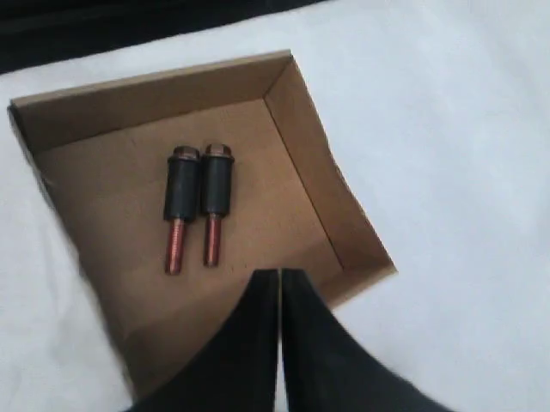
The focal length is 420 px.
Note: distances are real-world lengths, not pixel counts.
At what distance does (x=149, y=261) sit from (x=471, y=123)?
295 mm

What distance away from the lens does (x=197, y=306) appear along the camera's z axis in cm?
23.7

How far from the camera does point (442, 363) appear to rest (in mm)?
292

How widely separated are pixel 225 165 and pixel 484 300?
8.76 inches

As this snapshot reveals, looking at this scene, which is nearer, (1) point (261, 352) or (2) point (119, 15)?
(1) point (261, 352)

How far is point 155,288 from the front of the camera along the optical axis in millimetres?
231

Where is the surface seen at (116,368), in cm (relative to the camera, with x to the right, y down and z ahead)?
(-8.0, 9.1, 21.6)

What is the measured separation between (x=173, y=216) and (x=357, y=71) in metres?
0.195

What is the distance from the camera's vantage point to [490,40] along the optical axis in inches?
16.65

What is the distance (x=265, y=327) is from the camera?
0.085 metres

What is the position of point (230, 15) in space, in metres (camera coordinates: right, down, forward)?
(-0.032, -0.122, 0.301)

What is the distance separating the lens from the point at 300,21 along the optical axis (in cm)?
32.9

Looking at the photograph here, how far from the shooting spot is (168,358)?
0.223 meters

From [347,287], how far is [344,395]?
178mm

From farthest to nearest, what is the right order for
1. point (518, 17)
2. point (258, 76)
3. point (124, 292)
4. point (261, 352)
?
point (518, 17) → point (258, 76) → point (124, 292) → point (261, 352)

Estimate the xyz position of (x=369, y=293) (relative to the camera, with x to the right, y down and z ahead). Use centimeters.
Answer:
(6.3, 7.1, 28.5)

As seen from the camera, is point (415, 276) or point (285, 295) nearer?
point (285, 295)

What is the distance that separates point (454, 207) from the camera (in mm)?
338

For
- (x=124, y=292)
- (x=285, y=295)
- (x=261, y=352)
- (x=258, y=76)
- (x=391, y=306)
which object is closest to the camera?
(x=261, y=352)

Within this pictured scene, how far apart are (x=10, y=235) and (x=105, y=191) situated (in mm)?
49

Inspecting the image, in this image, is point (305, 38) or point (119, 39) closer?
point (119, 39)

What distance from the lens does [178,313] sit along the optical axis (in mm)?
232

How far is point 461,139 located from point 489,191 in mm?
49
